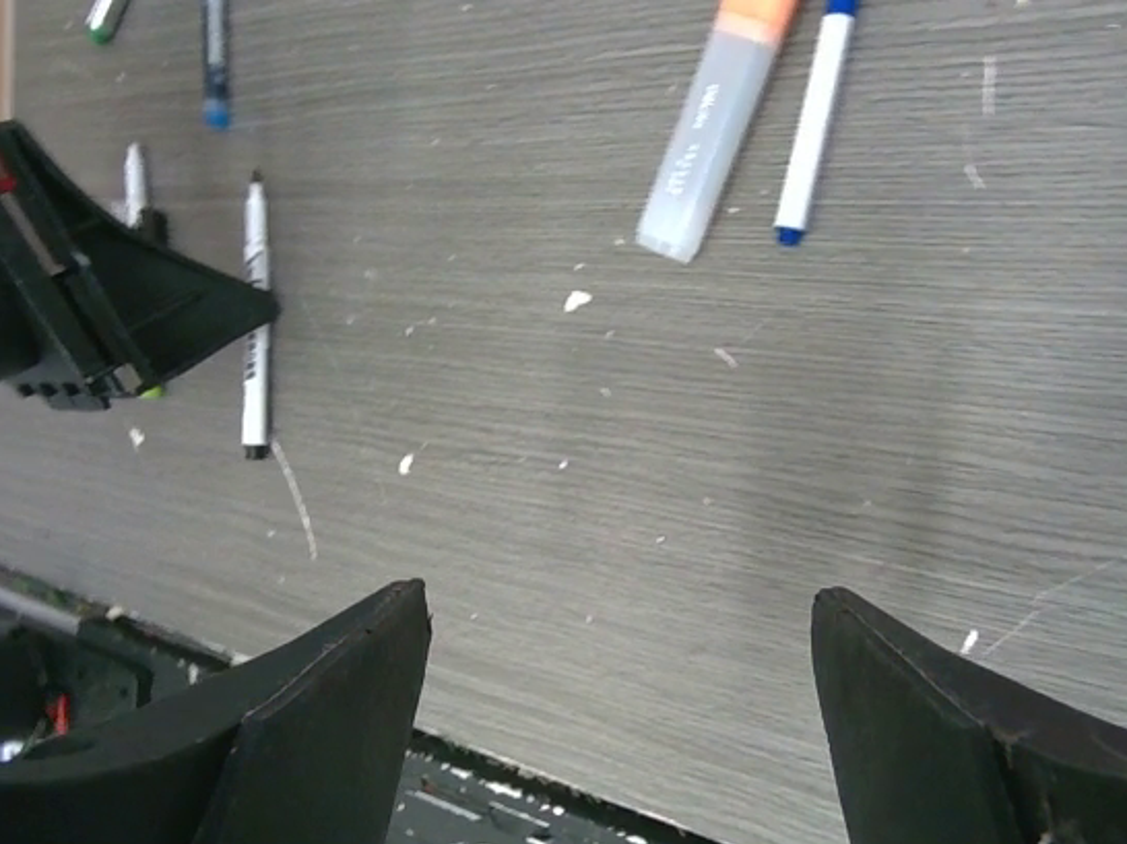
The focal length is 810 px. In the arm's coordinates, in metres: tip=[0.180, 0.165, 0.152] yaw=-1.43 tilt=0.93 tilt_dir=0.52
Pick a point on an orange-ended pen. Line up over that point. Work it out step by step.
Orange-ended pen: at (748, 31)
Where the gripper would land: (810, 545)
Gap right in the picture ≈ -0.014 m
Gap up in the picture ≈ 0.166 m
Picture right, in the arm's axes = (cos(yaw), sin(yaw)) = (cos(-1.43), sin(-1.43)) = (0.140, -0.990)
Picture up, in the arm's axes = (-sin(yaw), cos(yaw)) = (0.990, 0.140)
Move = gap right · picture right + gap up · picture up = -0.014 · (0.140, -0.990) + 0.166 · (0.990, 0.140) = (0.162, 0.037) m
New position = tip + move = (0.180, 0.165) + (0.162, 0.037) = (0.342, 0.202) m
Length of the move = √(0.162² + 0.037²) = 0.166 m
Already lined up (within 0.02 m)? 0.166 ≥ 0.02, so no
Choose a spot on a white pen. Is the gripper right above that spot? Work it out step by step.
White pen: at (256, 205)
Where the gripper would land: (810, 545)
Gap right in the picture ≈ -0.260 m
Gap up in the picture ≈ 0.153 m
Picture right, in the arm's axes = (cos(yaw), sin(yaw)) = (cos(-1.43), sin(-1.43)) = (0.140, -0.990)
Picture up, in the arm's axes = (-sin(yaw), cos(yaw)) = (0.990, 0.140)
Move = gap right · picture right + gap up · picture up = -0.260 · (0.140, -0.990) + 0.153 · (0.990, 0.140) = (0.115, 0.279) m
New position = tip + move = (0.180, 0.165) + (0.115, 0.279) = (0.295, 0.444) m
Length of the move = √(0.115² + 0.279²) = 0.302 m
Lined up (within 0.02 m)? 0.302 ≥ 0.02, so no
